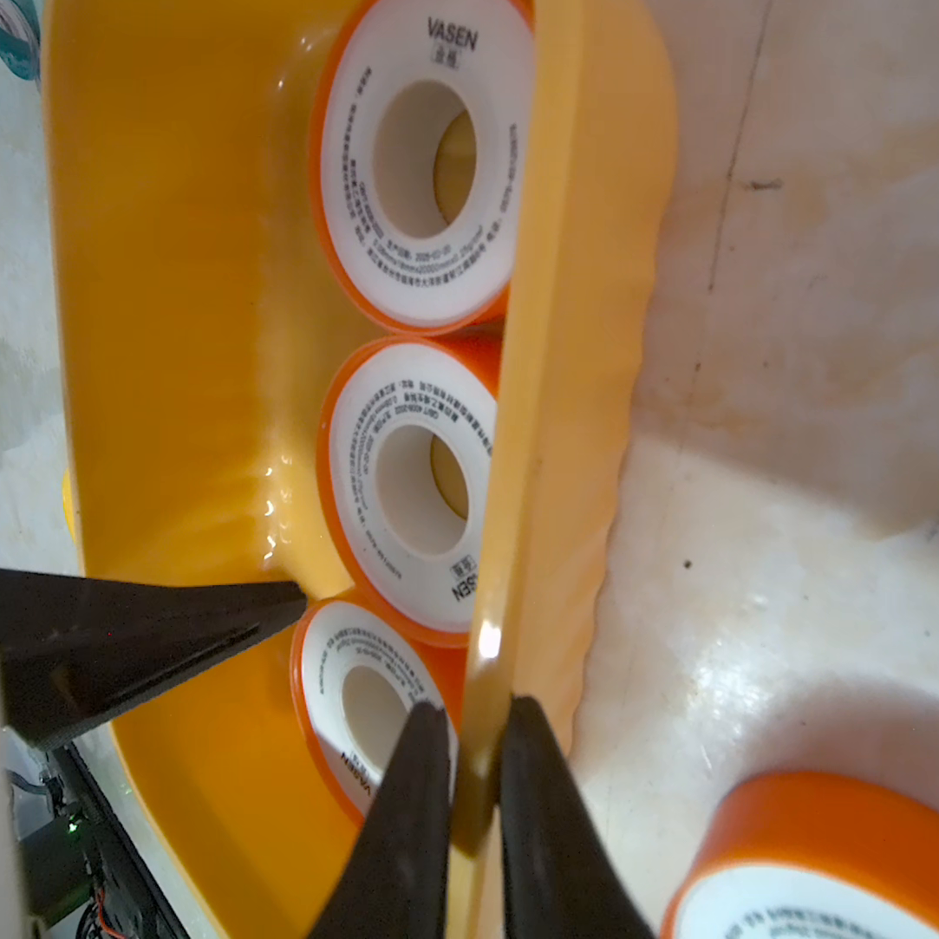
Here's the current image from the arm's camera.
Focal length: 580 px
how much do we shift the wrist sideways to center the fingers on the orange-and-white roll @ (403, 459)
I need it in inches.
About 0.8 in to the left, I think.
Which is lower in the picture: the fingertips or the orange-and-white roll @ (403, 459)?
In the picture, the fingertips appear lower than the orange-and-white roll @ (403, 459).
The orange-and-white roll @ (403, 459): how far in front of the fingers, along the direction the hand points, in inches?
2.8 in along the approach axis.
